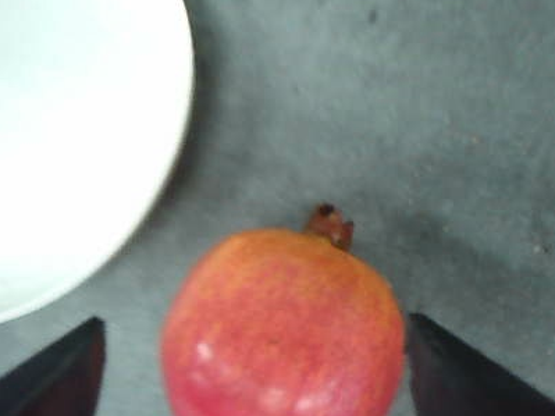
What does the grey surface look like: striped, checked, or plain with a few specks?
Plain with a few specks
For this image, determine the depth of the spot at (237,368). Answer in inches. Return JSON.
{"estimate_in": 6.7}
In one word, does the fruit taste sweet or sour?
Unknown
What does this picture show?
A reddish pomegranate sits on a grey surface near a round white dish, with dark gripper fingertips on either side of the fruit.
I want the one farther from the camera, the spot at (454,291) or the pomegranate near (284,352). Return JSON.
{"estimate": "spot at (454,291)"}
